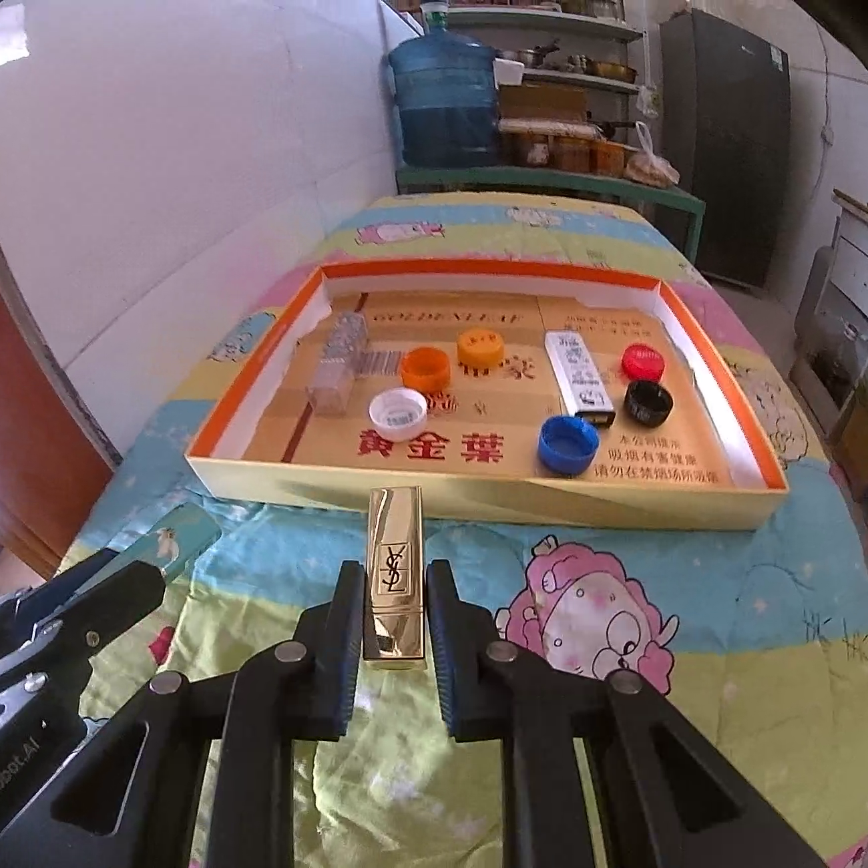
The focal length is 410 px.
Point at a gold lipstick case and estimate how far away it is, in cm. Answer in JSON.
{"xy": [392, 555], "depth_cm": 12.2}
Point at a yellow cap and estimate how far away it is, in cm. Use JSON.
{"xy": [481, 348], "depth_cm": 24.1}
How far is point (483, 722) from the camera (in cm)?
6.4
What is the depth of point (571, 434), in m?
0.197
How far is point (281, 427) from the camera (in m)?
0.236
